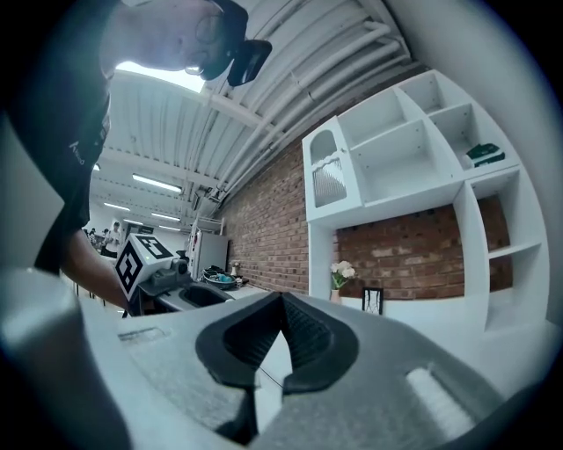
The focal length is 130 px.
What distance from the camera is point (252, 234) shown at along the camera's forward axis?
77.29 inches

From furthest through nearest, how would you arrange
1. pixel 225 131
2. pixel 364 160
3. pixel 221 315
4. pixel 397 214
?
pixel 225 131 > pixel 364 160 > pixel 397 214 > pixel 221 315

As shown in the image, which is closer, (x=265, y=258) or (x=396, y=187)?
(x=396, y=187)

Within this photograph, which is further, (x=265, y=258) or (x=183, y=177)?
(x=183, y=177)

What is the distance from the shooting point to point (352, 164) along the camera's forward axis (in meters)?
0.568

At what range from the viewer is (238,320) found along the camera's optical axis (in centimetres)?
6.1

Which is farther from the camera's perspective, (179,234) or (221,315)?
(179,234)

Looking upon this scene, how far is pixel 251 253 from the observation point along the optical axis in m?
1.862

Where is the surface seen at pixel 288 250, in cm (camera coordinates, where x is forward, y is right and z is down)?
(129.3, 6.9, 27.7)

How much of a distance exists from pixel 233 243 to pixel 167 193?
11.698 feet

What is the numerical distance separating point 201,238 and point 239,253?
0.792 metres

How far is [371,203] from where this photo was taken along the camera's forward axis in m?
0.490

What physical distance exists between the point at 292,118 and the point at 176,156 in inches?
105.25

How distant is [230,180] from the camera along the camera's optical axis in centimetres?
249.8

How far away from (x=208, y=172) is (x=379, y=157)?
338.4 cm

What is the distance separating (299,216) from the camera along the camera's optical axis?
50.17 inches

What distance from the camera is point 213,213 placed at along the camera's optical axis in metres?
4.258

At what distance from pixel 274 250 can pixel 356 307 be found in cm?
100.0

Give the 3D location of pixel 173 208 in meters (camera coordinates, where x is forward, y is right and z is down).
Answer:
(4.747, -4.638, -0.575)

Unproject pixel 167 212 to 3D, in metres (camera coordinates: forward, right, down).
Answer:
(4.881, -5.154, -0.446)

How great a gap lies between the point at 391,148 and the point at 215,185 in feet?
11.695

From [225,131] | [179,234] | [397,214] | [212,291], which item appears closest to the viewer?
[212,291]

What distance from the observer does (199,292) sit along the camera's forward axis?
0.181m
